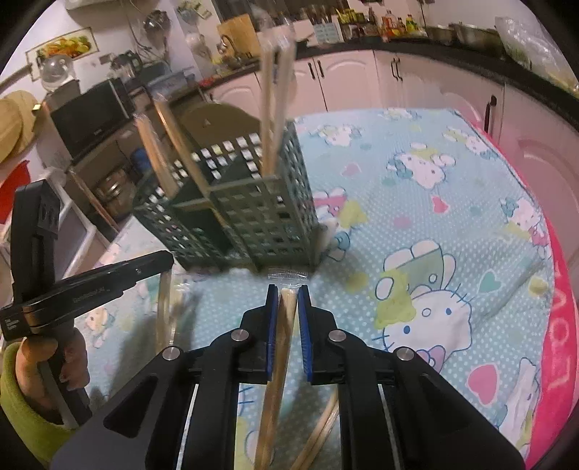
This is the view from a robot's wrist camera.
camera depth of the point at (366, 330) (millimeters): 158
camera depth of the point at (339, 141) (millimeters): 372
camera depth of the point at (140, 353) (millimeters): 195
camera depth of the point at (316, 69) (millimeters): 1148
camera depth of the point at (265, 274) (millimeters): 226
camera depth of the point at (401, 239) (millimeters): 200
